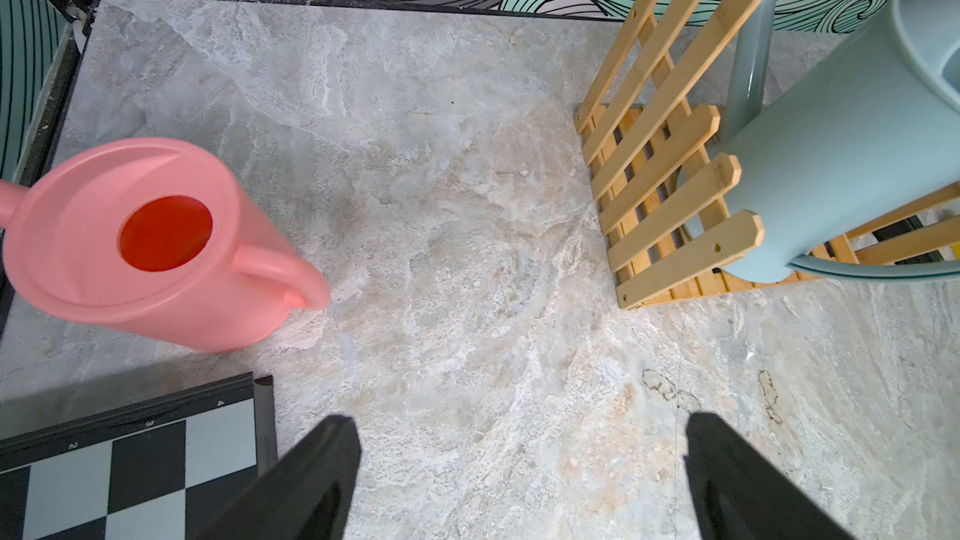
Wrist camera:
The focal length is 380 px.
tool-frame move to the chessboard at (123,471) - Left by 0.224 m, down by 0.126 m, forward by 0.066 m
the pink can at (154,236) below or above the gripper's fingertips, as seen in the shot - Above
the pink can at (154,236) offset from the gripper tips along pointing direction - 0.116 m
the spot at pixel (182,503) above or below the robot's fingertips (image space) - Below
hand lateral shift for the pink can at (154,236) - Left by 0.200 m
